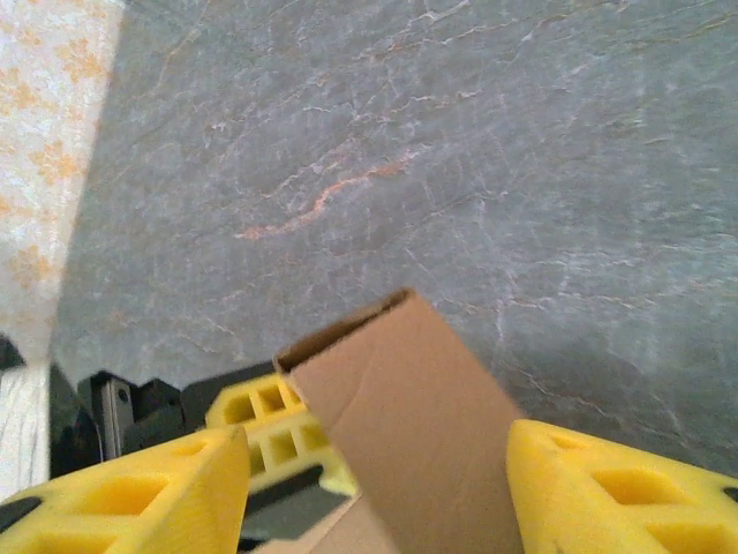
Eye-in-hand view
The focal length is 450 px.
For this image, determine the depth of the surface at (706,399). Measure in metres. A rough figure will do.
0.18
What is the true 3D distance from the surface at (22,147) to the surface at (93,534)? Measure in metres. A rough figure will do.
0.69
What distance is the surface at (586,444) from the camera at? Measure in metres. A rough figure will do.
0.08
